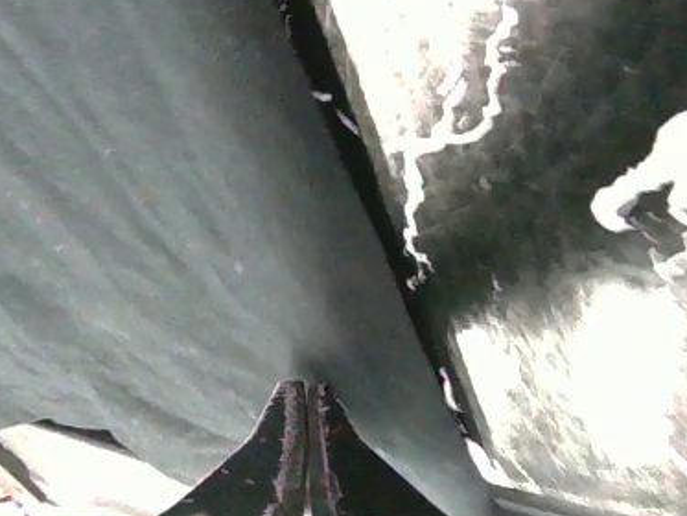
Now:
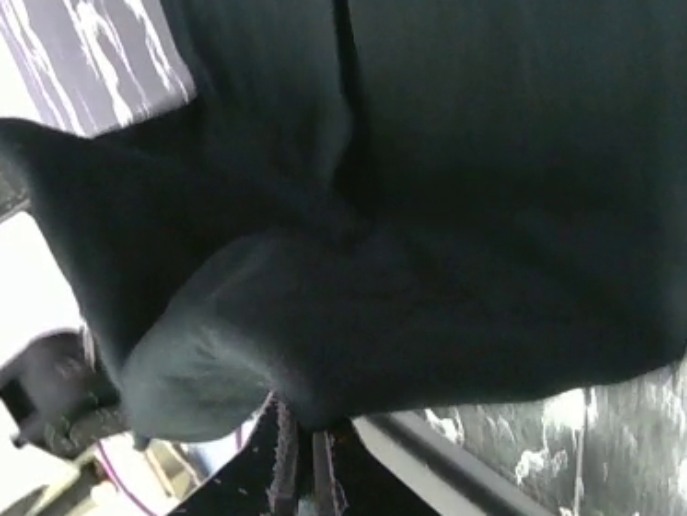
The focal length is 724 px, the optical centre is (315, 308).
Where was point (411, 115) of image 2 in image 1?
out of view
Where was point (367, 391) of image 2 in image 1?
moved
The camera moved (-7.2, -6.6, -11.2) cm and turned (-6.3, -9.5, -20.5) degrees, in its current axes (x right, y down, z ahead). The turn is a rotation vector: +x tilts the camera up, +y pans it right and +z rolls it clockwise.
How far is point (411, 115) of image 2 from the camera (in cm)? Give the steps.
Match in image 1: out of view, so can't triangulate
Depth by eye: about 21.9 cm
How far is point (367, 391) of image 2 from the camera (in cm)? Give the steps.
Match in image 1: it moved, so can't triangulate
Depth by eye: about 13.7 cm
